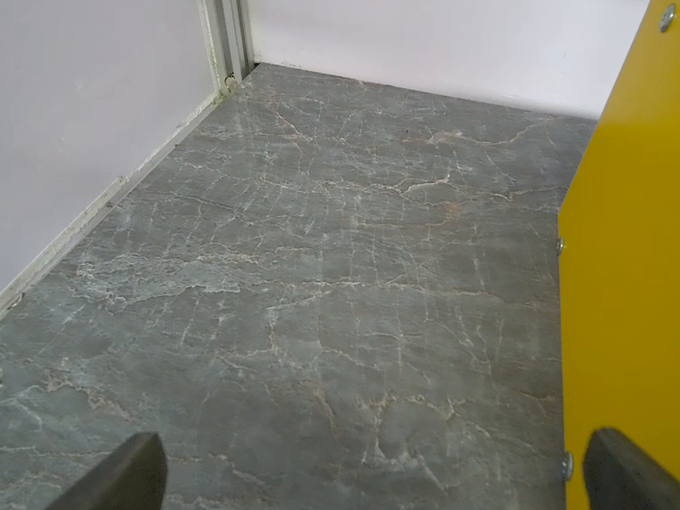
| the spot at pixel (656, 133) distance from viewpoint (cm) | 15.8 |
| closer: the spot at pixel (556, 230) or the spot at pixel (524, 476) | spot at pixel (524, 476) |
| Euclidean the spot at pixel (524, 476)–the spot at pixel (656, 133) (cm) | 14.3 |
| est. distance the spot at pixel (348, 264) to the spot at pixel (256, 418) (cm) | 9.8 |
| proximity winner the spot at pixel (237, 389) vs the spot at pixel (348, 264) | spot at pixel (237, 389) |
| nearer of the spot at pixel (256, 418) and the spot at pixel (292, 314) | spot at pixel (256, 418) |
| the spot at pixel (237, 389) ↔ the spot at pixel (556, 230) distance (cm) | 22.0 |
